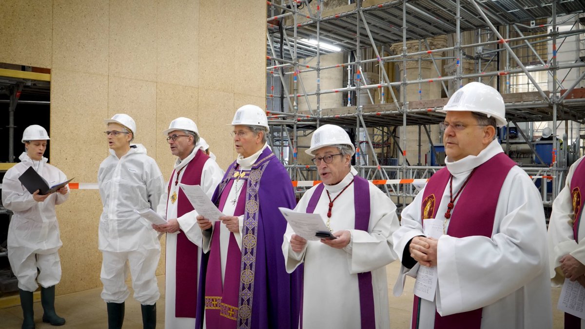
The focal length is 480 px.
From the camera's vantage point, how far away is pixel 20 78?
234 inches

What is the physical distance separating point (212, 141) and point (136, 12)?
2321mm

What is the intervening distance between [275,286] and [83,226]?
3897 millimetres

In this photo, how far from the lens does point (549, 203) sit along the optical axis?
9359mm

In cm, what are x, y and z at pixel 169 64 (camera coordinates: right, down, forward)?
(-193, -158, 756)

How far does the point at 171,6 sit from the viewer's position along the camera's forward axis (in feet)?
24.9

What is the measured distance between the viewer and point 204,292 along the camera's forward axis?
3992 millimetres

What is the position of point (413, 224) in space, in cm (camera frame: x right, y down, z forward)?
(68, 34, 272)

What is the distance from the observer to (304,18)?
13609mm

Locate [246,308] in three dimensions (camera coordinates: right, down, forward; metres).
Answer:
(-0.35, 1.09, 3.63)

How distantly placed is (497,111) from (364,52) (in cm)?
1711

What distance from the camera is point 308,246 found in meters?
3.25

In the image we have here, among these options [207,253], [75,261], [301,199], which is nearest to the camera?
[301,199]

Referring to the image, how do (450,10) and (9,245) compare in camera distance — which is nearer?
(9,245)

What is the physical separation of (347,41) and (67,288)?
11.1 m

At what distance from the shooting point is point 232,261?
12.3 feet

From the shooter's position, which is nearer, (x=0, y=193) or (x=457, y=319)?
(x=457, y=319)

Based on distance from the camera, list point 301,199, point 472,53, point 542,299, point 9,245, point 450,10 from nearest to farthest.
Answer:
point 542,299
point 301,199
point 9,245
point 450,10
point 472,53

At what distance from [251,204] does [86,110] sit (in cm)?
381

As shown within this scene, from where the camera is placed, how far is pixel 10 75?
585 cm

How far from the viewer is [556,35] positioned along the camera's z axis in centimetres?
922

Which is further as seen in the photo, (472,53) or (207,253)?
(472,53)

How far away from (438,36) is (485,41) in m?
5.06
